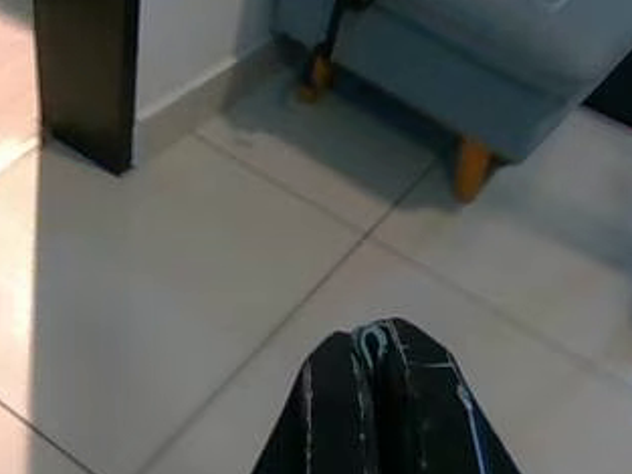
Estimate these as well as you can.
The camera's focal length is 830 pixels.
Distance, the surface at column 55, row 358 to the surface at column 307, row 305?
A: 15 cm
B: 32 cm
B: 32 cm
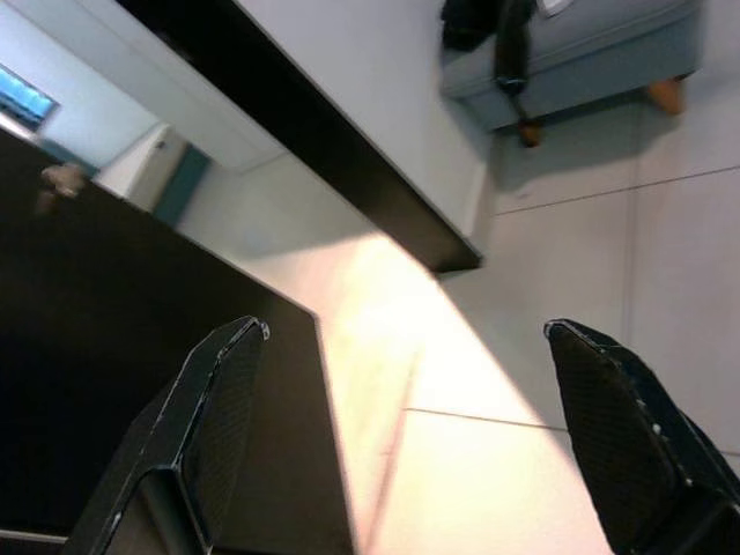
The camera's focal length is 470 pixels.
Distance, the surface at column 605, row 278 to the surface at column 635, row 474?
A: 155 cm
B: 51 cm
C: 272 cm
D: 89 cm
D: 89 cm
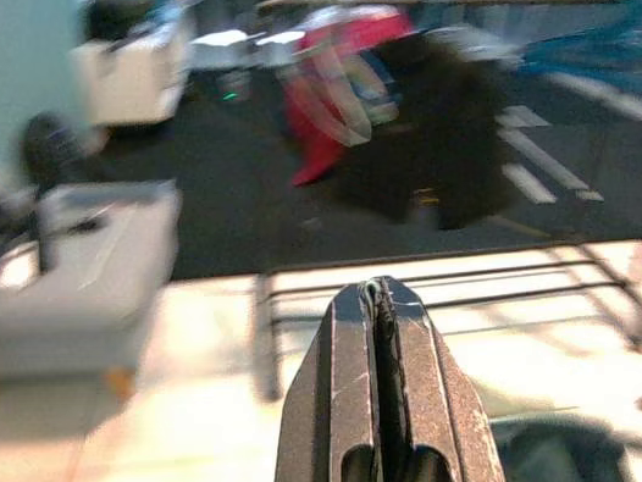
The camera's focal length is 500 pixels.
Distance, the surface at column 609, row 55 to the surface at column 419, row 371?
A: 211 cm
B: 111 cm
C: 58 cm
B: 111 cm
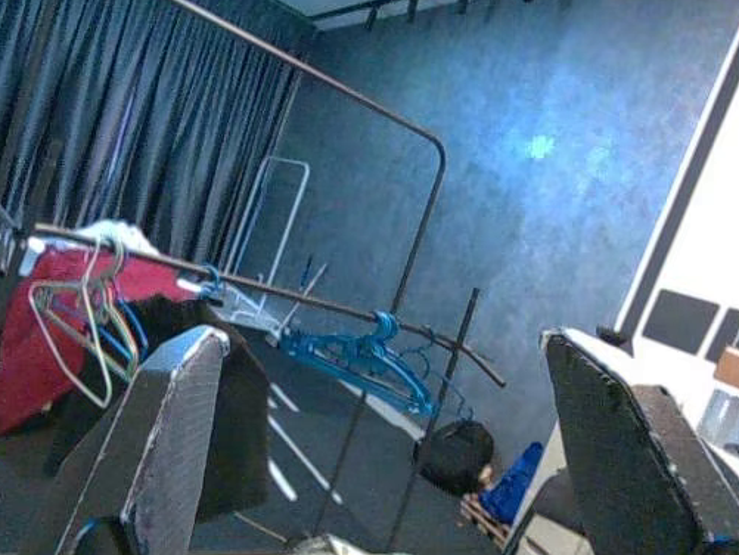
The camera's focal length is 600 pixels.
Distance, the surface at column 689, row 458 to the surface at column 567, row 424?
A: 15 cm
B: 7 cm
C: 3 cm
C: 3 cm
